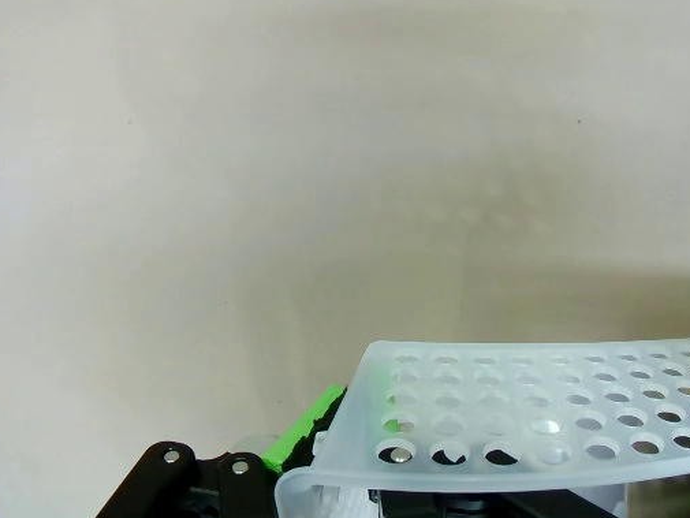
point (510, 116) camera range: 0.154 metres
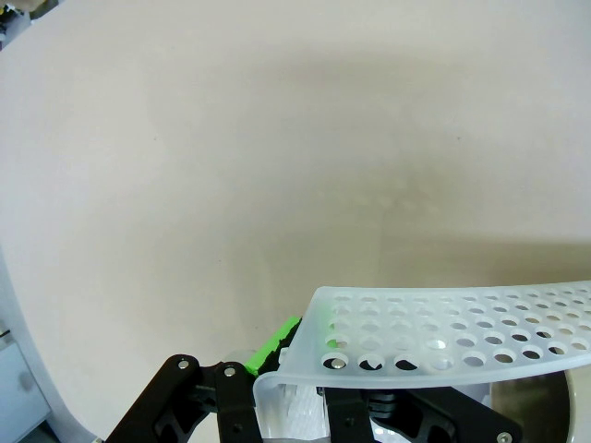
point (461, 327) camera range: 0.113 metres
